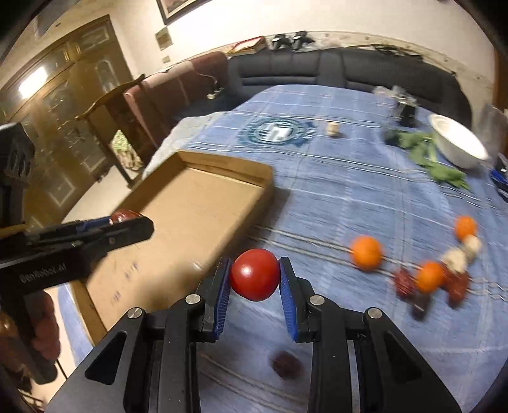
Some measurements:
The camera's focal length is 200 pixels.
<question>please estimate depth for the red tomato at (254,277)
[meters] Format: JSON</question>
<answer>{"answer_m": 0.10}</answer>
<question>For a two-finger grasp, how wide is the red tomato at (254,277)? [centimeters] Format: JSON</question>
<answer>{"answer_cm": 3}</answer>
